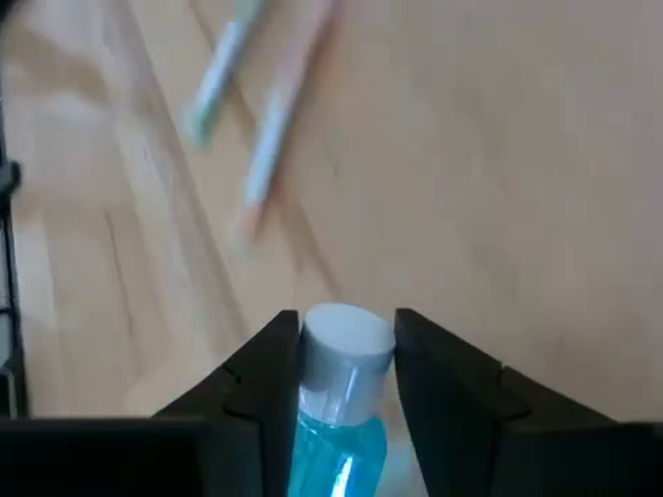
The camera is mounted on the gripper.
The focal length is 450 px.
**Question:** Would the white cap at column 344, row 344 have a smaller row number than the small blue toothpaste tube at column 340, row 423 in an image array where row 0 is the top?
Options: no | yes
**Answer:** yes

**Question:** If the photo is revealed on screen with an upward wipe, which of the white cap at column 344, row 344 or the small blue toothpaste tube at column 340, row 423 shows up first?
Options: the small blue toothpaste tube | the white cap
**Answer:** the small blue toothpaste tube

